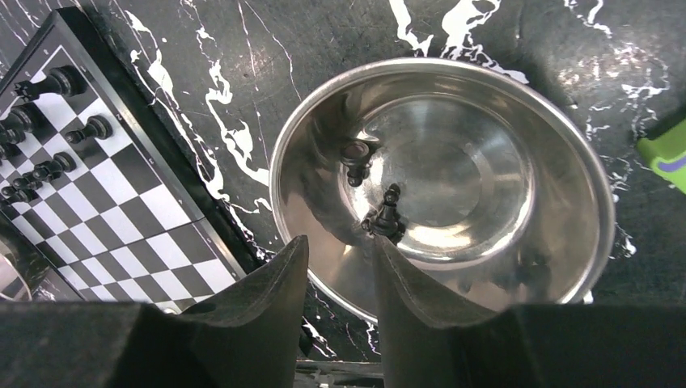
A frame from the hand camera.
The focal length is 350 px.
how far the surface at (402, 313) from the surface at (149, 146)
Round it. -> 0.21 m
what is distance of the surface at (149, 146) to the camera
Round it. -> 0.22 m
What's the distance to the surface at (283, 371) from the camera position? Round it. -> 0.08 m
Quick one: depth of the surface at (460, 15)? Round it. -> 0.14 m
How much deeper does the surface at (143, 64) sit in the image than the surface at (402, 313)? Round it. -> 0.13 m
